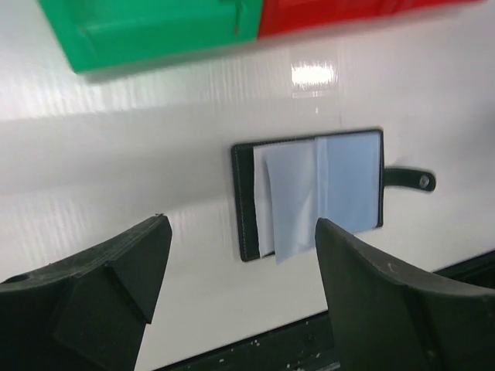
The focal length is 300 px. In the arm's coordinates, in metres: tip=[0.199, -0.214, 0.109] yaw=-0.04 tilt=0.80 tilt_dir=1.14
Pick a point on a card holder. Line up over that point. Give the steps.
Card holder: pixel (320, 171)
Spot straight below the gripper: (200, 189)
Gap right in the picture ≈ 0.109 m
Gap up in the picture ≈ 0.010 m
Picture right, in the arm's axes = (cos(yaw), sin(yaw)) = (cos(-0.04), sin(-0.04)) = (0.999, -0.040)
Picture up, in the arm's axes = (-sin(yaw), cos(yaw)) = (0.040, 0.999)
Move = gap right × picture right + gap up × picture up = 0.109 × (0.999, -0.040) + 0.010 × (0.040, 0.999) = (0.109, 0.006) m
New position = tip + move = (0.199, -0.214) + (0.109, 0.006) = (0.308, -0.208) m
Length of the move = √(0.109² + 0.006²) = 0.109 m
Lined up before the move (within 0.02 m)? 0.109 ≥ 0.02, so no
